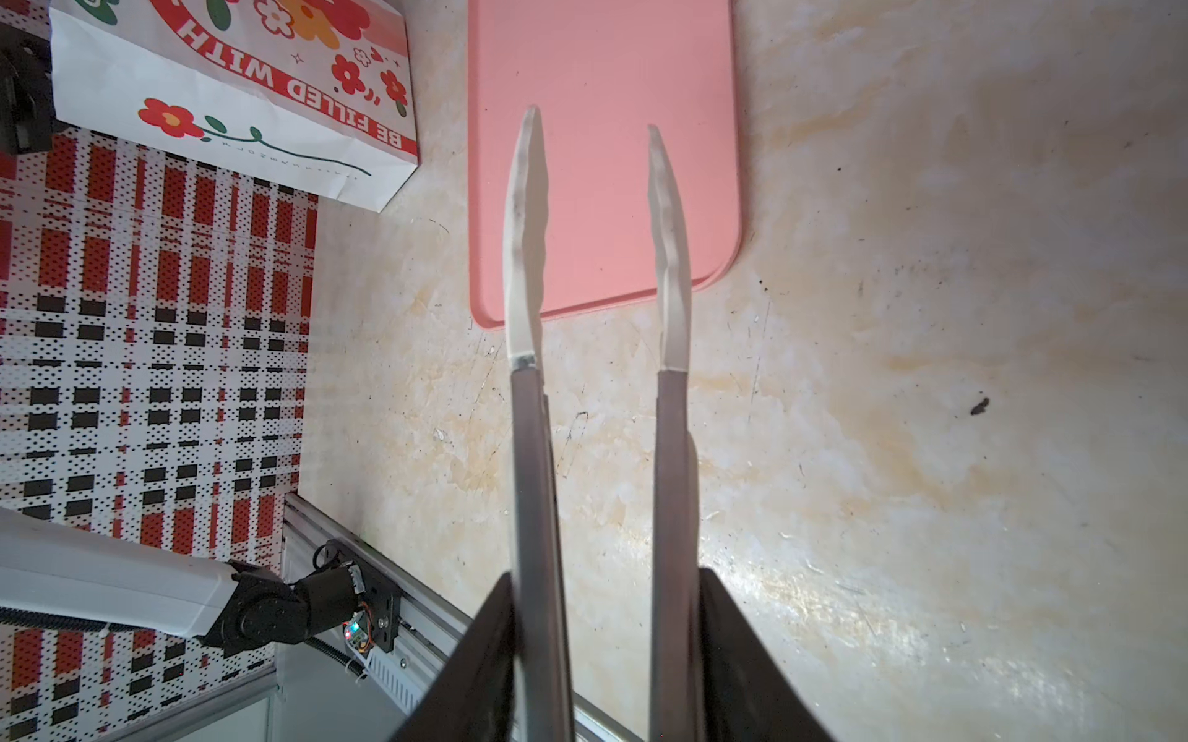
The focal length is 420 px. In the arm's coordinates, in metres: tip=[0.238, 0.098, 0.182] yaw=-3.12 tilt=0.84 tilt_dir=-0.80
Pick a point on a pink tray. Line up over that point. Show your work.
Pink tray: at (616, 65)
Going straight down, the gripper lands at: (596, 601)
Offset right in the picture: about -0.104 m, after correcting for the viewing angle (in raw pixels, the point is right of the landing spot)
Offset up in the picture: about 0.286 m
Picture right, in the arm's axes = (cos(yaw), sin(yaw)) = (cos(-3.12), sin(-3.12)) = (-1.000, -0.022)
Picture up, in the arm's axes = (-sin(yaw), cos(yaw)) = (0.022, -1.000)
Move = offset right * picture right + offset up * picture up = -0.104 * (-1.000, -0.022) + 0.286 * (0.022, -1.000) = (0.110, -0.284) m
Target = tip + move = (0.238, 0.098) + (0.110, -0.284) = (0.348, -0.186) m
Distance to move = sqrt(0.110^2 + (-0.284)^2) = 0.305 m
Lined up to begin with (within 0.02 m)? 0.305 >= 0.02, so no
